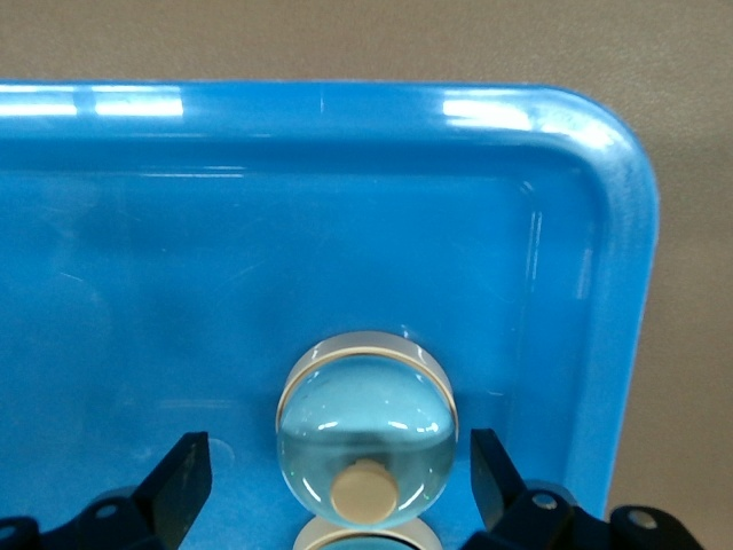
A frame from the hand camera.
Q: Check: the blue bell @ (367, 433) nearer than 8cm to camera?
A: No.
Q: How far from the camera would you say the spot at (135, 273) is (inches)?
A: It's roughly 6.0in from the lens.
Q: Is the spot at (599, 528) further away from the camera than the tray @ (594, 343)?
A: No.
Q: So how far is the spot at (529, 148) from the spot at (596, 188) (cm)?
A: approx 2.0cm
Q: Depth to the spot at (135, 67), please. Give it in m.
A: About 0.137m.
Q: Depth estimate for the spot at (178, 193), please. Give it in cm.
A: Estimated at 14.6cm.
